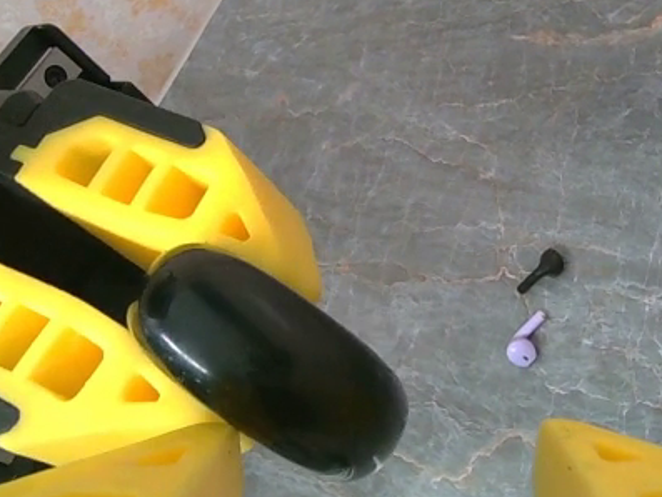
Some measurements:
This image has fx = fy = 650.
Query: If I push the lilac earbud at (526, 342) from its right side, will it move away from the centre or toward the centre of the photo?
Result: toward the centre
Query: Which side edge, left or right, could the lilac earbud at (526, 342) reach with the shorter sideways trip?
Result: right
